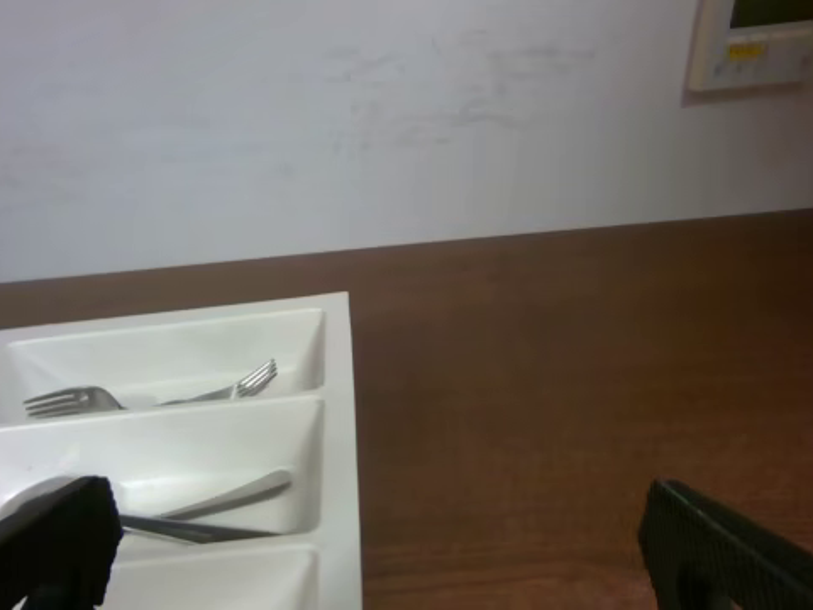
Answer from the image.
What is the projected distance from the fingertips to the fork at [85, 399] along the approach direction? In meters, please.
Something like 0.247 meters.
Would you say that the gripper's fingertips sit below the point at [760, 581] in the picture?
No.
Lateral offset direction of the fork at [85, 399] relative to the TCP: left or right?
My answer: left.
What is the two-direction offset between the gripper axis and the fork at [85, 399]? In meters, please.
It's 0.203 meters left and 0.149 meters down in the gripper's frame.
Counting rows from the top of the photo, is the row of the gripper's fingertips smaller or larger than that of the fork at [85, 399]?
The row number is larger for the gripper's fingertips.
